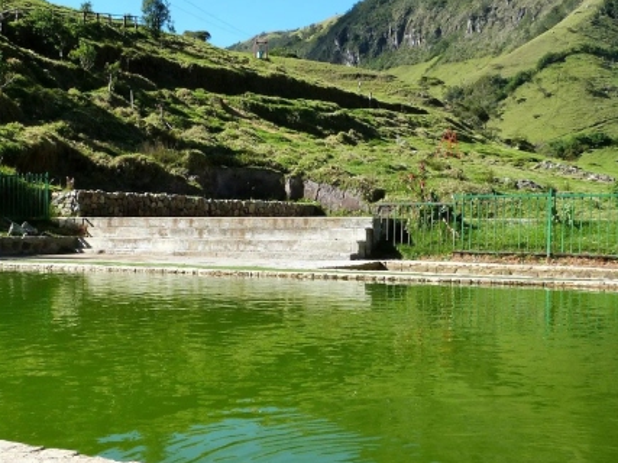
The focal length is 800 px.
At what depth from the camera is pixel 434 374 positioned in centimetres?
625

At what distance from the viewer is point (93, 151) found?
3011 centimetres

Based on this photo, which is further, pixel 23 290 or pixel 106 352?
pixel 23 290

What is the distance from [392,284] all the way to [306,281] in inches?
57.1

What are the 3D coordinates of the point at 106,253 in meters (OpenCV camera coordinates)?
(-5.13, 0.56, 19.89)

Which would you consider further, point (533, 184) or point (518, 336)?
point (533, 184)

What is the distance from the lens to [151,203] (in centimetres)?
2469

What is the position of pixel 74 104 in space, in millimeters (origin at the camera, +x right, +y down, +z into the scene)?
(-10223, -5528, 34349)

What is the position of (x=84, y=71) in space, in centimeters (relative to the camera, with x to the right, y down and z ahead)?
(-1209, -862, 4255)

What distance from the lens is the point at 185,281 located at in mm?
13518

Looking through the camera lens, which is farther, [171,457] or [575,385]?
[575,385]

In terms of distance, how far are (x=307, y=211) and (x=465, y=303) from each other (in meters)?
17.8

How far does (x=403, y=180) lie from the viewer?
3153 cm

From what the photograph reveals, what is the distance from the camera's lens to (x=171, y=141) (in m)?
36.1

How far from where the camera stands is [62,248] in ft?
66.4

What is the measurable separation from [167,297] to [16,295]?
2097mm

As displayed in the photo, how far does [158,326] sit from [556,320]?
180 inches

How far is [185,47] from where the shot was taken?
6349cm

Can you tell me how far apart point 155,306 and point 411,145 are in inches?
1584

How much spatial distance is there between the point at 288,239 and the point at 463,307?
27.1 ft

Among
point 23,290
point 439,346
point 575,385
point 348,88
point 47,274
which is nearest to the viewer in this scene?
point 575,385

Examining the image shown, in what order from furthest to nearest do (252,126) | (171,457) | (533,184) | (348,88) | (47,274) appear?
(348,88) → (252,126) → (533,184) → (47,274) → (171,457)

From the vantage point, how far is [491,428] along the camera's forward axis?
15.6 ft
